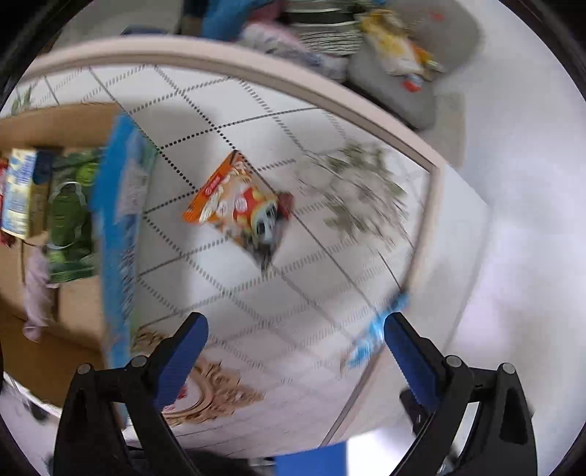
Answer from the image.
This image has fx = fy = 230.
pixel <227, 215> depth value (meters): 0.194
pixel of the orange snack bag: <236, 201>
